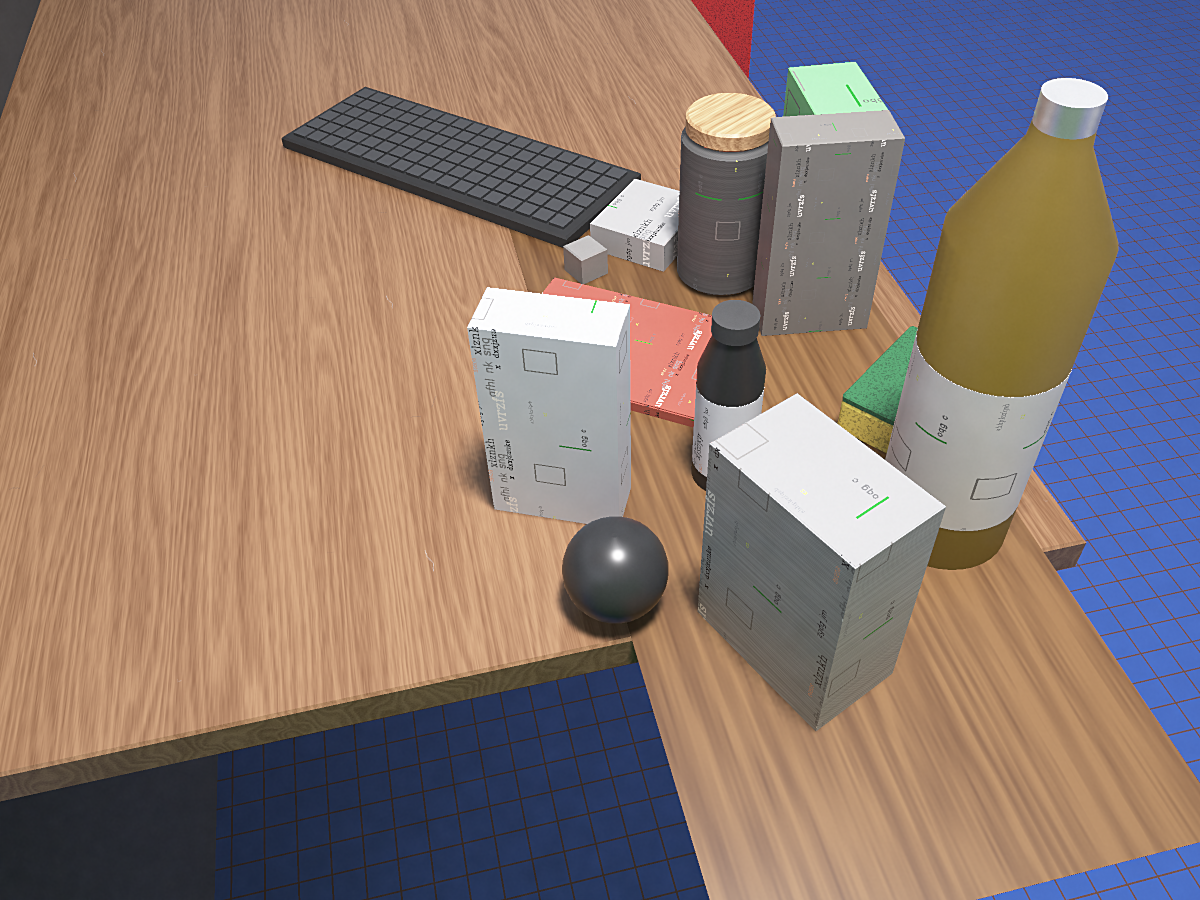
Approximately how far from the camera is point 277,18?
1.32m

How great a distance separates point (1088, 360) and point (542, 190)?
1534 millimetres

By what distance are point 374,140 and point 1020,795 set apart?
84.2cm

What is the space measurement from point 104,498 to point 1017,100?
9.123 ft

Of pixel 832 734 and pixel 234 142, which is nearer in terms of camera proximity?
pixel 832 734

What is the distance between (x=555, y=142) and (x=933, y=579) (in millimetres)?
631

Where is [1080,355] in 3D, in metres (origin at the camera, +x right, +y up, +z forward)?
(0.979, 0.193, 2.124)

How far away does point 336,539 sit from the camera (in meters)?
0.72

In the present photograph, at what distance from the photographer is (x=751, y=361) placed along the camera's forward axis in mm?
660

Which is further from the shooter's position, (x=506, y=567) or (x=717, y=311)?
(x=506, y=567)

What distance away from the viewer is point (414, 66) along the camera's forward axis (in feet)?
3.99

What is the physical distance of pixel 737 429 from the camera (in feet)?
1.85

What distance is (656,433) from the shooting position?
783 mm

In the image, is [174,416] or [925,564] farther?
[174,416]

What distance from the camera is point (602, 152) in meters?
1.07

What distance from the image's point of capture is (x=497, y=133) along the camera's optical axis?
42.06 inches

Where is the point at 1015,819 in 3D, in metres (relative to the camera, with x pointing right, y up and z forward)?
(0.226, -0.201, 0.568)
